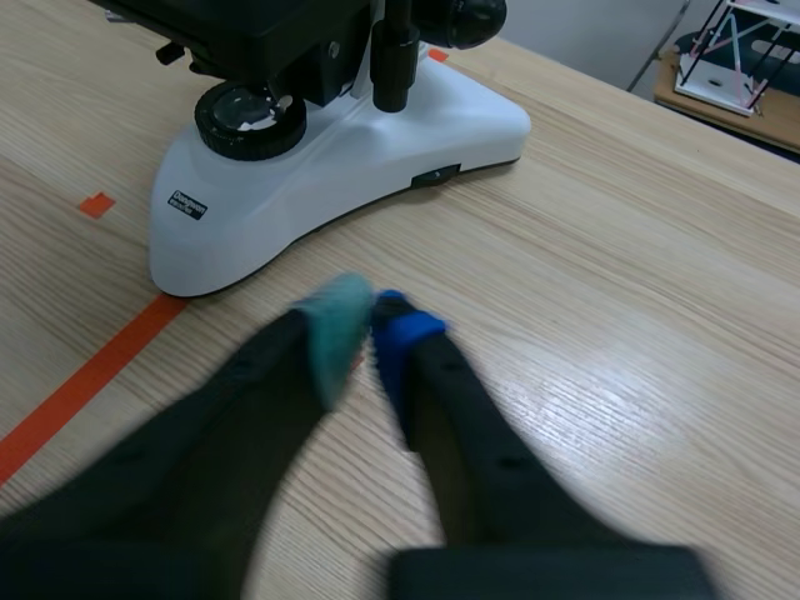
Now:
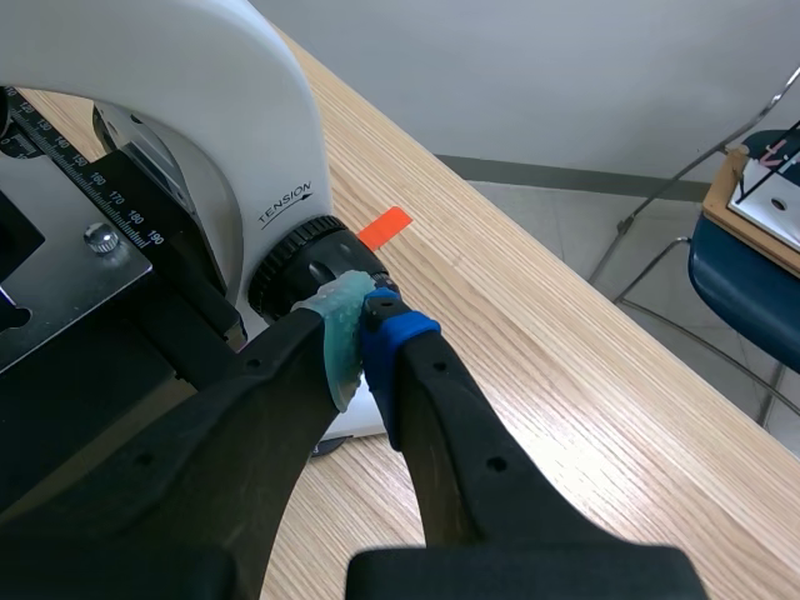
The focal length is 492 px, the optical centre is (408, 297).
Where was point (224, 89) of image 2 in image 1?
out of view
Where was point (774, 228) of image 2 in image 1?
[717, 99]
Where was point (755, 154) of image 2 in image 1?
[685, 49]
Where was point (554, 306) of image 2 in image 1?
[576, 93]
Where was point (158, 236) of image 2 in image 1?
out of view
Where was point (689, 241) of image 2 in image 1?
hidden
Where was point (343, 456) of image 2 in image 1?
[455, 191]
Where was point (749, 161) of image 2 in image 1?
[681, 56]
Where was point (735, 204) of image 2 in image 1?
[680, 86]
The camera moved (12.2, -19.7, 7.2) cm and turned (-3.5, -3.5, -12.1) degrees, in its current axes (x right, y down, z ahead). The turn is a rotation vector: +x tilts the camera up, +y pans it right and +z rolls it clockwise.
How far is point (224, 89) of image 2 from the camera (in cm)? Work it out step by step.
Match in image 1: out of view, so can't triangulate
Depth by eye ≈ 13.2 cm
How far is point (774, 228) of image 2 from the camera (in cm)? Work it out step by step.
Match in image 1: (717, 99)
Lens distortion: small
Corrected for the turn = (717, 99) rotated by (3.5, 3.5, 12.1) degrees = (810, 132)
Disparity in y = 132 - 228 = -96 px
Pixels from centre = 132 - 297 = -165 px
Depth = (focal length · move down - pixels from centre · move ahead) / disparity = (492 · (-19.7) - (-165) · 7.2) / (-96) = (-9692.4 - (-1188)) / (-96) = -8504.4 / (-96) = 88.6 cm
